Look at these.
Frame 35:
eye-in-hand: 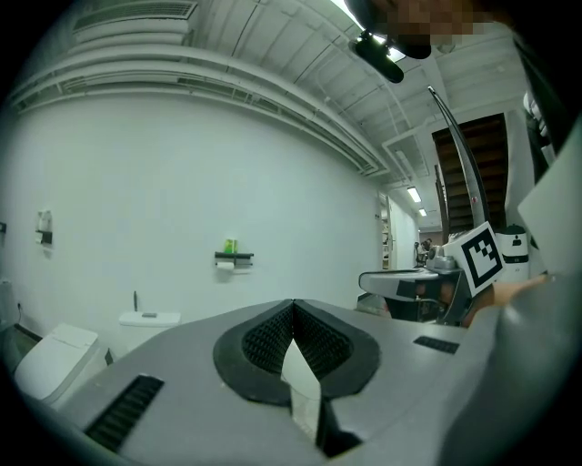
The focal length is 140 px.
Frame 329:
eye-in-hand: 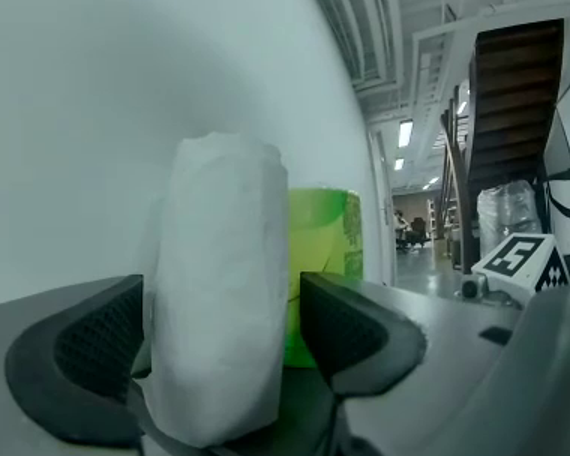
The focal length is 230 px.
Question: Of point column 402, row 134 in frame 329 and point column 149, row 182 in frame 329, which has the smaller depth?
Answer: Point column 149, row 182 in frame 329, it seems.

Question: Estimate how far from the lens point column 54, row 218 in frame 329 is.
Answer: It's roughly 0.06 meters from the lens.

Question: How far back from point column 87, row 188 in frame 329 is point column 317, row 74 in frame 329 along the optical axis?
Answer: Just about 0.44 meters.

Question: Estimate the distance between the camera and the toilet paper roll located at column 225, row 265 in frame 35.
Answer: Approximately 0.91 meters.

